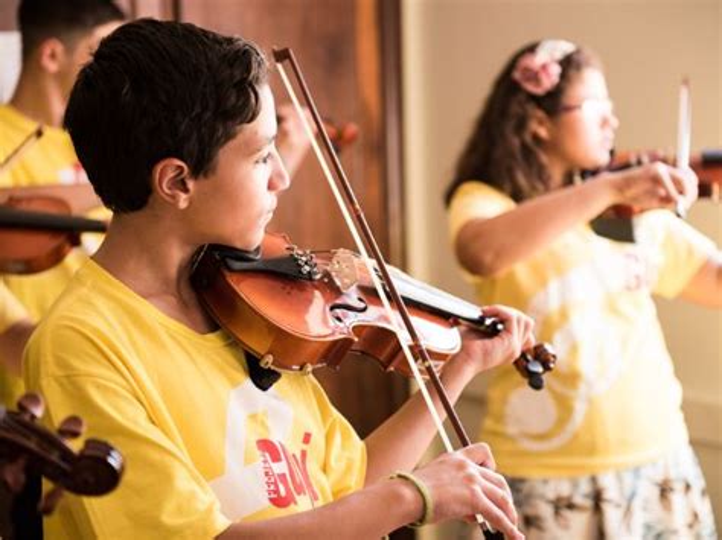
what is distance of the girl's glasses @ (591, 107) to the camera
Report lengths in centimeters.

258.7 cm.

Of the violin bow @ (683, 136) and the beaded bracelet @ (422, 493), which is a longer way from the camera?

The violin bow.

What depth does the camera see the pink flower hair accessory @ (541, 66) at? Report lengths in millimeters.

2602 mm.

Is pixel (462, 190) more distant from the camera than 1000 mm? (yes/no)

Yes.

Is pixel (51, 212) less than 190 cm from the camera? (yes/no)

No.

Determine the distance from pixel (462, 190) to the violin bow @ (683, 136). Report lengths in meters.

0.349 m.

